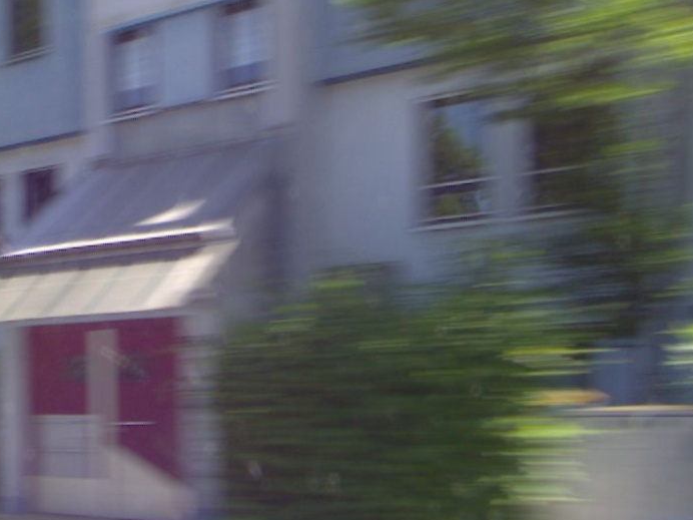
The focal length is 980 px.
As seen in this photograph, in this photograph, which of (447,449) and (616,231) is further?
(616,231)

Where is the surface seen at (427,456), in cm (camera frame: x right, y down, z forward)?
(58, 138, 745)

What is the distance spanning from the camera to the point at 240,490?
8.21 meters

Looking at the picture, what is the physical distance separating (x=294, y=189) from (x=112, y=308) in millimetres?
3420

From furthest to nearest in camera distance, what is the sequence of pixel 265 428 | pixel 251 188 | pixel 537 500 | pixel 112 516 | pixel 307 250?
1. pixel 307 250
2. pixel 251 188
3. pixel 112 516
4. pixel 265 428
5. pixel 537 500

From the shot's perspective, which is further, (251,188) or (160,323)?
(251,188)

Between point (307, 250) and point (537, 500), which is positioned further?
point (307, 250)

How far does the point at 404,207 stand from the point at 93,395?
437 cm

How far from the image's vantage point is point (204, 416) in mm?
8268

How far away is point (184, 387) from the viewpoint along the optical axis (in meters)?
10.3

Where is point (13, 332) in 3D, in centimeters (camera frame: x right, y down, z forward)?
(-388, 75, 1116)

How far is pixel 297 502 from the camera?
8.00m

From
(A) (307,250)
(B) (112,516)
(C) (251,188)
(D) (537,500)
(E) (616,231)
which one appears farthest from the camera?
(A) (307,250)

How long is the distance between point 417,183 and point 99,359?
14.3 ft

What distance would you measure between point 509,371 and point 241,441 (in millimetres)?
2238

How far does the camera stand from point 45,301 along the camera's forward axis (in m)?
10.3

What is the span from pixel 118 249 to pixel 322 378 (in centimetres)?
359

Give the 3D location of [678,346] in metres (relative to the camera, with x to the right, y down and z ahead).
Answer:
(3.34, 0.91, 11.32)

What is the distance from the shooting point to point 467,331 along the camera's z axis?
25.2 ft

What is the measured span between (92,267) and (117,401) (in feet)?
4.82

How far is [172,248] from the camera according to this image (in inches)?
408

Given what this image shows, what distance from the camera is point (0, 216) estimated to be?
17341 mm

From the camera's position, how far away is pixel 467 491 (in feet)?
24.5
